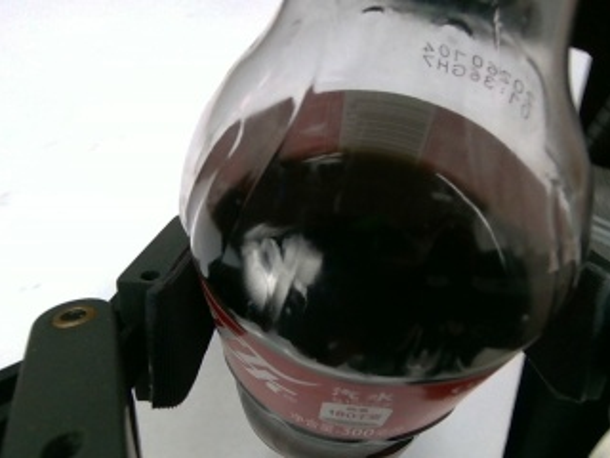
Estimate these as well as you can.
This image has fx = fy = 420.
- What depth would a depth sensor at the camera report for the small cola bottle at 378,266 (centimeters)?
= 6.2
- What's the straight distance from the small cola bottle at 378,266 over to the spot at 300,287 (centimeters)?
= 1.2
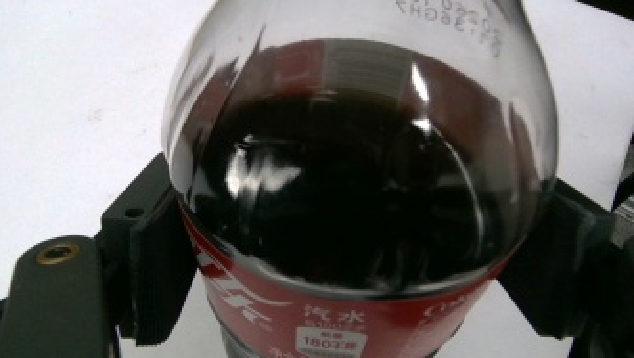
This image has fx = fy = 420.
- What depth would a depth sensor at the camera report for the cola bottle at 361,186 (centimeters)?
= 6.4
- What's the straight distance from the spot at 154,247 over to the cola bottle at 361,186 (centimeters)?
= 4.1
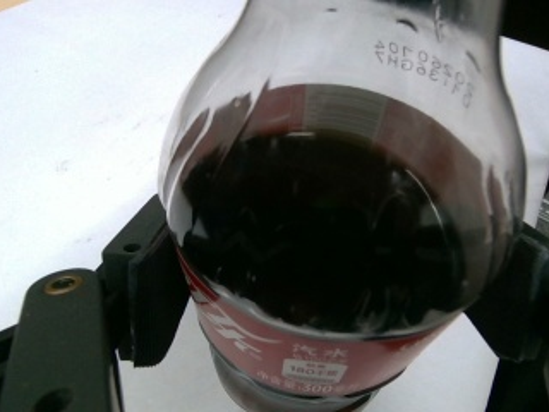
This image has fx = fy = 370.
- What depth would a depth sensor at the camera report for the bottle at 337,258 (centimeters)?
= 6.3
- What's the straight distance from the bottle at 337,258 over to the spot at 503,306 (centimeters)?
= 4.8
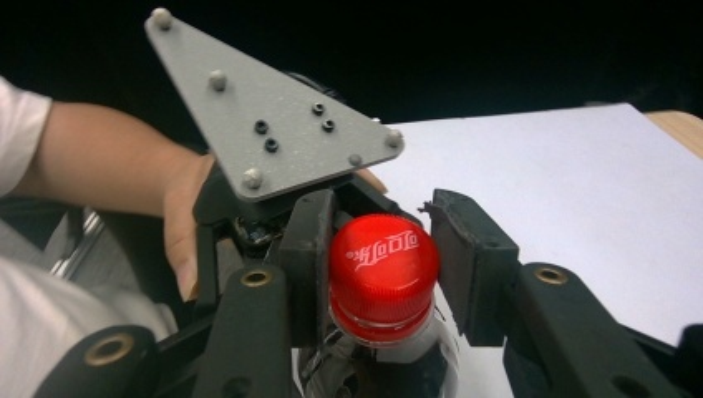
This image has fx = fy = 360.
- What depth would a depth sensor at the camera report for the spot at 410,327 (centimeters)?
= 9.1
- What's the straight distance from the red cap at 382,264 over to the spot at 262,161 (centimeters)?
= 4.9
